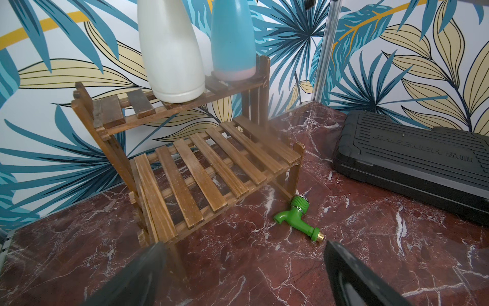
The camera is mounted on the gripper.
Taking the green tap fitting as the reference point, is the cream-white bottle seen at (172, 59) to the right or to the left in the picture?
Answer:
Left.
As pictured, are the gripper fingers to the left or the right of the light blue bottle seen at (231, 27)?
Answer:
Right.
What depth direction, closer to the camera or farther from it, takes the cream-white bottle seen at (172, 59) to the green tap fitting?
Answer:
Farther.
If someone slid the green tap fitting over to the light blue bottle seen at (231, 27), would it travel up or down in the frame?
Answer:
Up.
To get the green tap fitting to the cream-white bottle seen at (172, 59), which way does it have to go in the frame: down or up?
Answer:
Up.
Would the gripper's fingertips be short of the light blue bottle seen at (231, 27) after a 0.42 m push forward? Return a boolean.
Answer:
False
